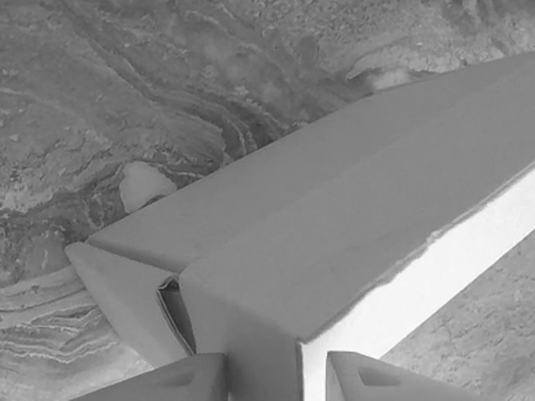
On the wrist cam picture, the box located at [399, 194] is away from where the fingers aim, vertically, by 2.2 centimetres up.
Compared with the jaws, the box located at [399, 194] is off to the right.
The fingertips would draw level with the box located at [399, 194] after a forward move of 3.0 centimetres.
